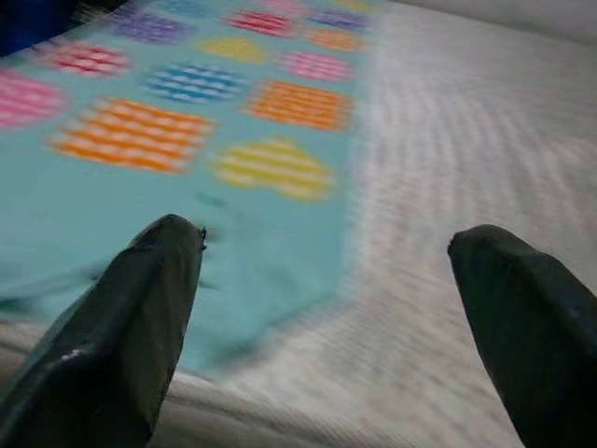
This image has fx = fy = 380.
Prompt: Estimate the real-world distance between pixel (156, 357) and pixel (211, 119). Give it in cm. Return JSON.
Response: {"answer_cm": 44.4}

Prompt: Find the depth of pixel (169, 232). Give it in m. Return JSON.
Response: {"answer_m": 0.084}

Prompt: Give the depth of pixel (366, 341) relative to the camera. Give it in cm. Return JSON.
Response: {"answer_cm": 27.4}

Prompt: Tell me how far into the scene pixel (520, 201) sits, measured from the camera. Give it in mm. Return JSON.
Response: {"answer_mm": 440}

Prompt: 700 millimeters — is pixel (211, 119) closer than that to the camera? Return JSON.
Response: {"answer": true}

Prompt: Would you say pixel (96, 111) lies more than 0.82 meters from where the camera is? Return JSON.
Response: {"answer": false}

